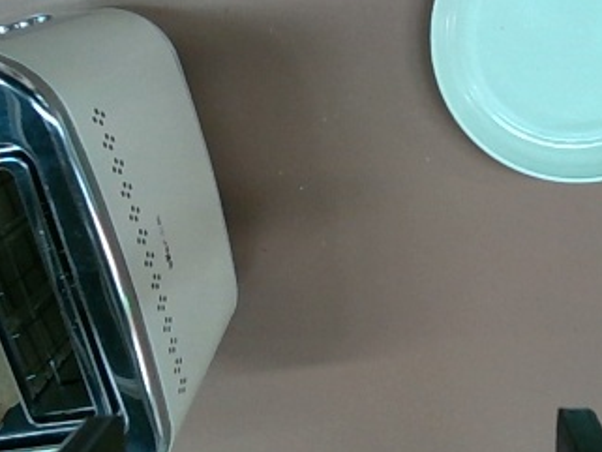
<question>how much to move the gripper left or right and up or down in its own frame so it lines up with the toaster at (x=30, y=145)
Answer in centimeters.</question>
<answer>The gripper should go 15.3 cm to the left and 5.1 cm up.</answer>
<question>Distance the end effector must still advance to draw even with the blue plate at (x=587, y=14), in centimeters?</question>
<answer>About 32.4 cm along the axis.</answer>
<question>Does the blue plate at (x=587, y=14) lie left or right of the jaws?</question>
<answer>Confirmed: right.</answer>
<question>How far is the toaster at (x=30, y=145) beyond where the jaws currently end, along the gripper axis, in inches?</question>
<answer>It's 6.5 in.</answer>
